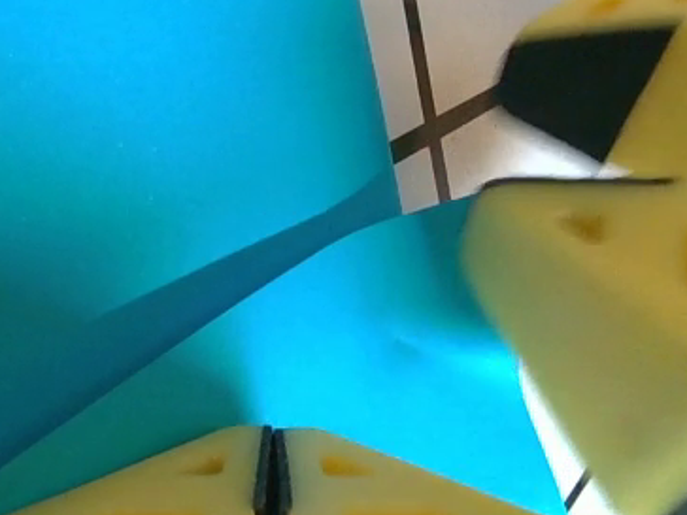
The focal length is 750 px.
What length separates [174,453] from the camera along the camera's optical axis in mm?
81

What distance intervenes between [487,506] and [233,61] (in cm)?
5.8

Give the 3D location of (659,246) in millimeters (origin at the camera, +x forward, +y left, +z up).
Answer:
(80, -32, 1)

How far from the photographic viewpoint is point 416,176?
0.13 meters

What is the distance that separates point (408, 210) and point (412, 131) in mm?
13

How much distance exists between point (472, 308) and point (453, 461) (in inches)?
1.20

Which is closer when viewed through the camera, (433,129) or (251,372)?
(251,372)

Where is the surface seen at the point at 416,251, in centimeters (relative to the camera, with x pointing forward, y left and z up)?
(11.5, -1.1, 0.1)

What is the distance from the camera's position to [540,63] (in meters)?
0.11

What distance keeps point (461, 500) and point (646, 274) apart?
1.14 inches

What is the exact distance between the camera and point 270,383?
0.10 meters

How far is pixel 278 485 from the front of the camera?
0.08 metres

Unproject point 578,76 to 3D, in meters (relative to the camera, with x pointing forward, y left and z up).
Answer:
(0.113, -0.035, 0.027)

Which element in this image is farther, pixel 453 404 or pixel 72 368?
pixel 453 404

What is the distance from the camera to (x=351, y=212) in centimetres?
11.2

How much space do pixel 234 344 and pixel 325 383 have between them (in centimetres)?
1.8

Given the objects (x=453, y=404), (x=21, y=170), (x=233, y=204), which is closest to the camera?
(x=21, y=170)

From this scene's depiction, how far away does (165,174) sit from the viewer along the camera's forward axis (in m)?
0.09

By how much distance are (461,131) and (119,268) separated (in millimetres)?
78

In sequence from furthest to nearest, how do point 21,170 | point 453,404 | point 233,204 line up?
point 453,404
point 233,204
point 21,170

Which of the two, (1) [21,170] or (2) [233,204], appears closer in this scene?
(1) [21,170]

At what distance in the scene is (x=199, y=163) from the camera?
0.09 metres

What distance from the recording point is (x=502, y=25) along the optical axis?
0.15 metres
